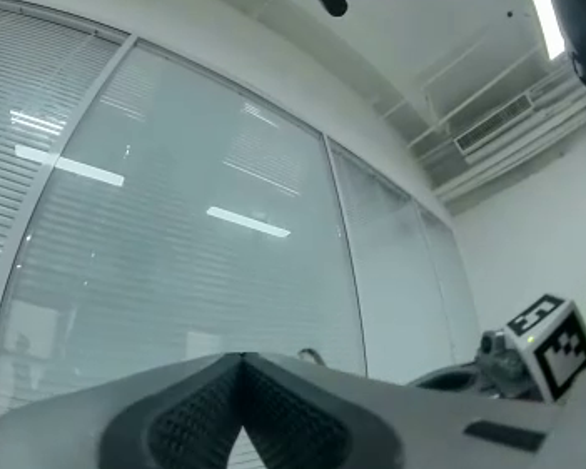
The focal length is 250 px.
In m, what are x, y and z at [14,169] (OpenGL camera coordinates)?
(-0.632, 0.150, -0.349)

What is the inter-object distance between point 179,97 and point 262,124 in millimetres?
395

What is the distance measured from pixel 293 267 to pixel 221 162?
1.435 feet

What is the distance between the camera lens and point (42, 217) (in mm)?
381

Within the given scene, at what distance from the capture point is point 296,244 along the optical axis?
917mm

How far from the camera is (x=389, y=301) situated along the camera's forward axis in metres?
1.245

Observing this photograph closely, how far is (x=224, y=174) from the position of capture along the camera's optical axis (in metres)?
0.803

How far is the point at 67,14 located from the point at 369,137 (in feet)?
6.757

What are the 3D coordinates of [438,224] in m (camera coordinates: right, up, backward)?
(1.468, 0.090, -2.474)

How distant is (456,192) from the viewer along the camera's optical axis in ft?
9.708

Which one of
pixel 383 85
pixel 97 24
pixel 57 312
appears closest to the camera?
pixel 57 312

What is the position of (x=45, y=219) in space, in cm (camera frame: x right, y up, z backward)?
(-53.4, 2.9, -38.6)

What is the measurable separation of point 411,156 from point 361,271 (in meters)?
2.103

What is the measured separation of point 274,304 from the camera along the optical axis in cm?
75.1

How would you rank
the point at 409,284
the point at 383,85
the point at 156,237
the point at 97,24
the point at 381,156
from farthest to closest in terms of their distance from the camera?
the point at 383,85 > the point at 381,156 > the point at 409,284 > the point at 97,24 > the point at 156,237

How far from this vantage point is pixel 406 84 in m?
2.346

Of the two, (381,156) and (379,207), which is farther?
(381,156)

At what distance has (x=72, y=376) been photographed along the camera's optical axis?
0.337 m

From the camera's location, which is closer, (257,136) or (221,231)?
(221,231)

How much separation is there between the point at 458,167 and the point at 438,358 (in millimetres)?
2430

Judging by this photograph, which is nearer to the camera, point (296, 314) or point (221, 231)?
point (221, 231)

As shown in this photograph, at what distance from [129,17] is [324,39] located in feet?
5.621

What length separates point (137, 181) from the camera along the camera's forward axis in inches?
22.80
